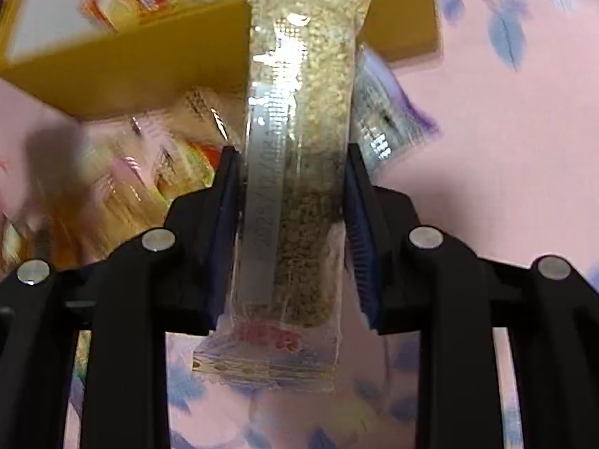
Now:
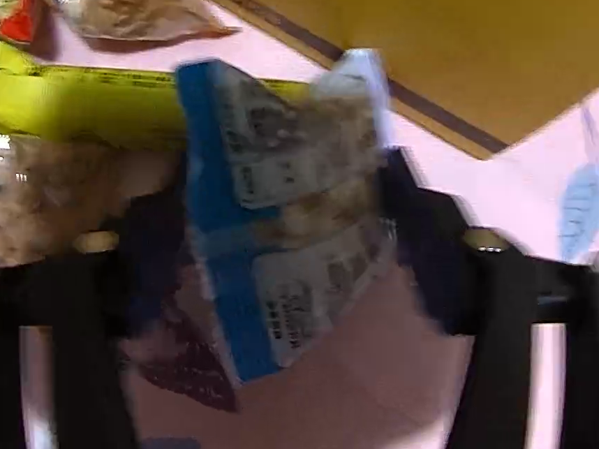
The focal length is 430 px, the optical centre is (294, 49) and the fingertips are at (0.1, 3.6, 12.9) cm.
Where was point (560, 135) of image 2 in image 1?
[470, 12]
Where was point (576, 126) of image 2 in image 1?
[476, 1]
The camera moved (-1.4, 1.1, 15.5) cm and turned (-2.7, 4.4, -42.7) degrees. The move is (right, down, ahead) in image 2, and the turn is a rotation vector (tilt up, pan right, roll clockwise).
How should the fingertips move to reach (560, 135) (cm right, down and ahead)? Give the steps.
In image 1: (470, 12)
Lens distortion: too large to triangulate
Estimated depth ≈ 15.1 cm
Right of the camera ≈ 11.1 cm
Down from the camera ≈ 3.6 cm
Offset = (right, down, depth) − fingertips = (11.1, 3.6, 15.1) − (0.1, 3.6, 12.9) = (11.0, 0.0, 2.2) cm
Between the fingers? no
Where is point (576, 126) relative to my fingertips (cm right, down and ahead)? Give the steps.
In image 1: (476, 1)
Lens distortion: too large to triangulate
Estimated depth ≈ 15.5 cm
Right of the camera ≈ 12.2 cm
Down from the camera ≈ 3.3 cm
Offset = (right, down, depth) − fingertips = (12.2, 3.3, 15.5) − (0.1, 3.6, 12.9) = (12.1, -0.3, 2.6) cm
Between the fingers? no
